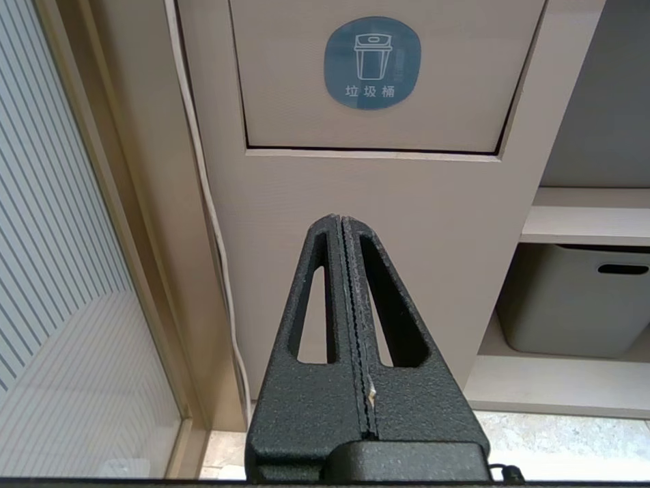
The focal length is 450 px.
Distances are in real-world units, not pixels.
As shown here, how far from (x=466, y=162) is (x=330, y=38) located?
213 mm

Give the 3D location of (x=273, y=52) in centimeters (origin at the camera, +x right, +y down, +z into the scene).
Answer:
(-5.5, -20.1, 46.7)

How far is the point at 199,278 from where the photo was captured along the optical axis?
0.62 meters

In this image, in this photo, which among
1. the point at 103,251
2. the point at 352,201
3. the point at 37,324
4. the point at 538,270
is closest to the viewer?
the point at 37,324

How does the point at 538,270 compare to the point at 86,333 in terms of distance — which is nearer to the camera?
the point at 86,333

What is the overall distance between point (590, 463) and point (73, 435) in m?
0.86

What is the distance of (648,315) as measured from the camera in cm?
85.0

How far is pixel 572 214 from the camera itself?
65.5 cm

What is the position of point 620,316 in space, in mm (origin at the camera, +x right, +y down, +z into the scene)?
(556, 136, 859)

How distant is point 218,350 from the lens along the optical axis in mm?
729

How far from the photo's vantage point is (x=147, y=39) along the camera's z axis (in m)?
0.40

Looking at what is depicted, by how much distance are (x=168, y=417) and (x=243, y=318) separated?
198 millimetres

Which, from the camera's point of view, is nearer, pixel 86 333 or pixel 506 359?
pixel 86 333

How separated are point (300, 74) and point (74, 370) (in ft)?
1.26

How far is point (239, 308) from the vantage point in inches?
28.46

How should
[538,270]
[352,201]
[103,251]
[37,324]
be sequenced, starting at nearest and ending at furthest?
[37,324] → [103,251] → [352,201] → [538,270]

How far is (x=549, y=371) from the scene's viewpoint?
0.93 metres

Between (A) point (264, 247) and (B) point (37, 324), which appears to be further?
(A) point (264, 247)

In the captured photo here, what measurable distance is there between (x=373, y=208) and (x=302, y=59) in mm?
206

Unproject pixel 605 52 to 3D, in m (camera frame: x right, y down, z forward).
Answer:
(0.343, -0.234, 0.562)

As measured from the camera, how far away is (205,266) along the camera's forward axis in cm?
60.4

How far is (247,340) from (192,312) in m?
0.15

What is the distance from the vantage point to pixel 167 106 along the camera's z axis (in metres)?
0.45
